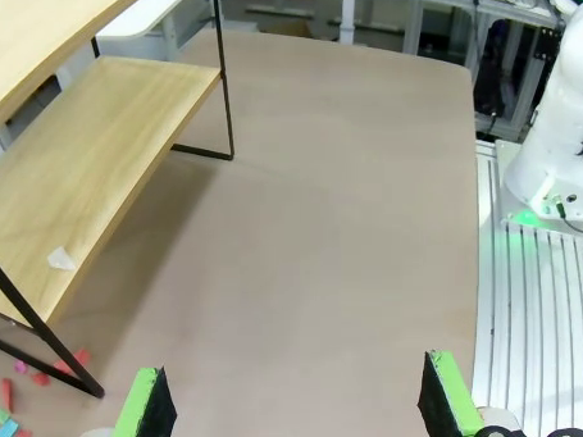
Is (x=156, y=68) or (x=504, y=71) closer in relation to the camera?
(x=156, y=68)

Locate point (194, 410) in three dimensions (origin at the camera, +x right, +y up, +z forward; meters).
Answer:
(-0.102, -0.204, 0.459)

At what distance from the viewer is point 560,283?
735 millimetres

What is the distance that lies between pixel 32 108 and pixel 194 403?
2.09 meters

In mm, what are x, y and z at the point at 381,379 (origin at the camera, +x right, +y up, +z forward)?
(100, -177, 487)

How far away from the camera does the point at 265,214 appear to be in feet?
2.09

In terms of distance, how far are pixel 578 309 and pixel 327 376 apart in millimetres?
512

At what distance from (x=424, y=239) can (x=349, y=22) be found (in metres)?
1.64

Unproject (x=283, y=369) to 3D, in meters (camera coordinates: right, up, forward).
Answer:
(-0.007, -0.166, 0.494)

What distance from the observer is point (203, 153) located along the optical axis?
2.354 feet

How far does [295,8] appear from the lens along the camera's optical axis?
3183mm

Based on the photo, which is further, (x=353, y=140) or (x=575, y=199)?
(x=575, y=199)

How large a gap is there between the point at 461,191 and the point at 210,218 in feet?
1.22

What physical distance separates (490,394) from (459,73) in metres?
0.63

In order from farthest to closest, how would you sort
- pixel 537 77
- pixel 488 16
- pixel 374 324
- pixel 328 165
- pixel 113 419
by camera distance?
pixel 537 77, pixel 488 16, pixel 328 165, pixel 374 324, pixel 113 419

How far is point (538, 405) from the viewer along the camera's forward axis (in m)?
0.59

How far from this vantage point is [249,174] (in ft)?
2.26

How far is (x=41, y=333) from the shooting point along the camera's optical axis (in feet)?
1.12

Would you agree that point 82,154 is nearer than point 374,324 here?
Yes

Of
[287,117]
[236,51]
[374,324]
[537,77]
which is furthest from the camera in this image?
[537,77]

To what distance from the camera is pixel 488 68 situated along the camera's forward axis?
213.8 cm

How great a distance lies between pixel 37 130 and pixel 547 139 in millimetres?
808

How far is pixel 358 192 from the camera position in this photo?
2.194 feet
